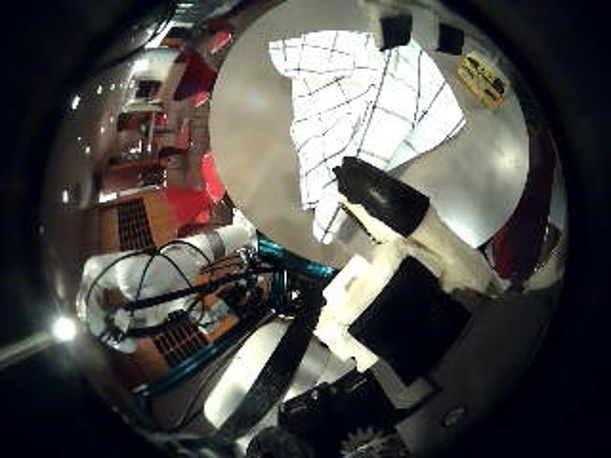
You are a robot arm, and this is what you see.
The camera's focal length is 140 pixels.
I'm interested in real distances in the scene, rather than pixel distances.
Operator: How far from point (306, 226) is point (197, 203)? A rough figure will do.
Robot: 1126 mm
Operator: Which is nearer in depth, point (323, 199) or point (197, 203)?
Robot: point (323, 199)
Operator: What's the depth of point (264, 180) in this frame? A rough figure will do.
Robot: 343 mm
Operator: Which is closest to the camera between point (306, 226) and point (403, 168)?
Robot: point (403, 168)
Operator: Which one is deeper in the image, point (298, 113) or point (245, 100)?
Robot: point (245, 100)
